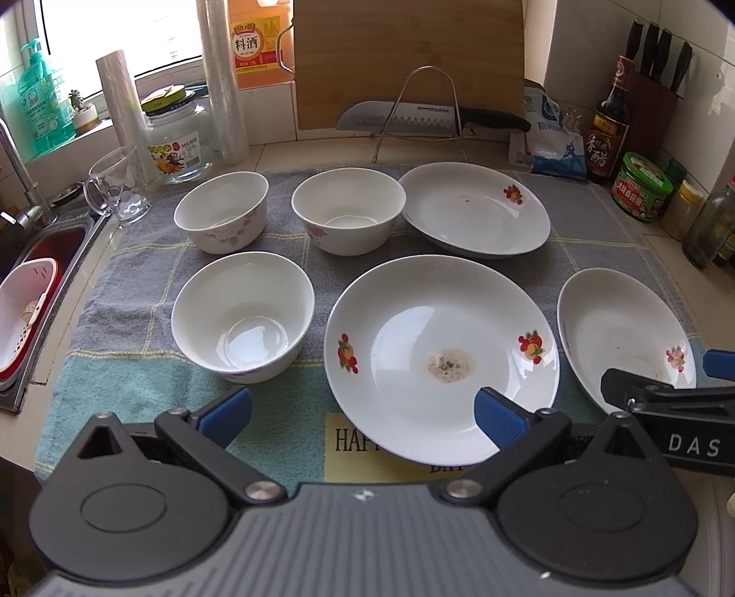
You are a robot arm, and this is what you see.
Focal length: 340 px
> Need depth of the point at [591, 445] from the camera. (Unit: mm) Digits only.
67
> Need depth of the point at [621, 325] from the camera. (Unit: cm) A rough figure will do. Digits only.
28
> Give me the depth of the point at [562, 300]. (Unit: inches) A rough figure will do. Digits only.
11
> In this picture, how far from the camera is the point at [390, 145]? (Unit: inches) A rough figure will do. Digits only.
20
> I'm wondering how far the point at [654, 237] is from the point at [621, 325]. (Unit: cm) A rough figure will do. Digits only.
26
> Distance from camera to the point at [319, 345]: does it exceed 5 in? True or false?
True.
